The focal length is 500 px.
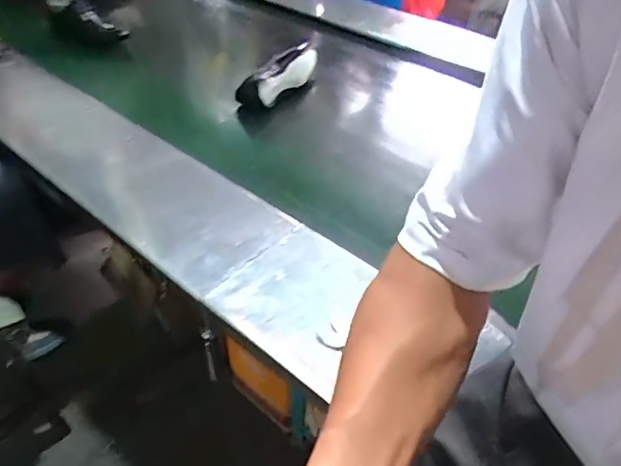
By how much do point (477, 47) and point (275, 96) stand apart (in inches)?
36.60

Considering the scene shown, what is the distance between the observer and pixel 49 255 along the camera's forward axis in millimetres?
1277

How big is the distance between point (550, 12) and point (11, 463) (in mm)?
1446

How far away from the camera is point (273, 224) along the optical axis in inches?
34.84

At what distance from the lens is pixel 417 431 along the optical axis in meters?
0.313

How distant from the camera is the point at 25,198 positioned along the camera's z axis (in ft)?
3.670

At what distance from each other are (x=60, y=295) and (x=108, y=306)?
153 mm

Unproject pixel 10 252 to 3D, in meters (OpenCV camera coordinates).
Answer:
(-0.691, 0.045, 1.157)

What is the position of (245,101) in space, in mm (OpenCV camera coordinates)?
(-154, -313, 1194)

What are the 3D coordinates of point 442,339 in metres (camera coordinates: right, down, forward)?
(0.090, 0.072, 0.340)

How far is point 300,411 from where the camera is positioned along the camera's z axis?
46.22 inches

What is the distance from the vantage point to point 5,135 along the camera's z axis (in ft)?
4.587

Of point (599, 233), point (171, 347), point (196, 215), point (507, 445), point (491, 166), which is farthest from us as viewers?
point (171, 347)

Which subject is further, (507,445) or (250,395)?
(250,395)

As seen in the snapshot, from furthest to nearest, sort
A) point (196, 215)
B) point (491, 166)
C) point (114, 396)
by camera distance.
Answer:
point (114, 396)
point (196, 215)
point (491, 166)

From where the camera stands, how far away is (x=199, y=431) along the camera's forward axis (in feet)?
4.454

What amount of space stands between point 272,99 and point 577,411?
1057 millimetres

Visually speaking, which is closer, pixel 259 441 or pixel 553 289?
pixel 553 289

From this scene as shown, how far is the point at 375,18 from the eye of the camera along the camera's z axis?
5.721 ft

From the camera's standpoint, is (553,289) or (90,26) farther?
(90,26)

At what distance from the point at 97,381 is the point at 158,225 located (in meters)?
0.837

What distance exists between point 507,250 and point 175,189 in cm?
74.7

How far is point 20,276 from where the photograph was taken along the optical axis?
1292mm
